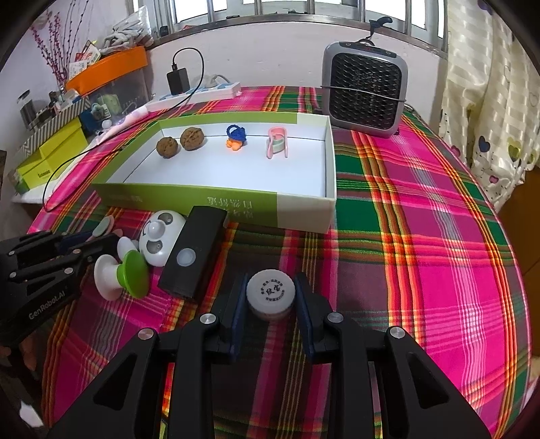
the white bottle cap physical width: 3 cm
spatial distance the bright plaid cloth at (x=421, y=209) to the small fan heater at (x=366, y=92): 16 cm
camera range to the white bottle cap: 11 cm
depth to the bright plaid cloth: 16 cm
